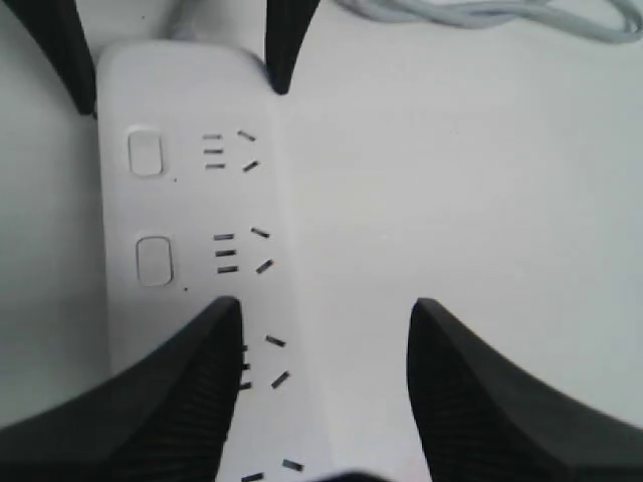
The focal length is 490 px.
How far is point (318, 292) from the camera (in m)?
0.23
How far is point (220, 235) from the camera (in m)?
0.19
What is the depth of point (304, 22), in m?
0.19
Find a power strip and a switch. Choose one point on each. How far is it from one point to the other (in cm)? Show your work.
Power strip: pixel (195, 225), depth: about 18.7 cm
Switch: pixel (153, 250), depth: about 17.9 cm
Gap across the image: about 1.6 cm
Depth gap = 18.7 - 17.9 = 0.8 cm
Distance = sqrt(gap across the image^2 + depth gap^2) = sqrt(1.6^2 + 0.8^2) = 1.8 cm
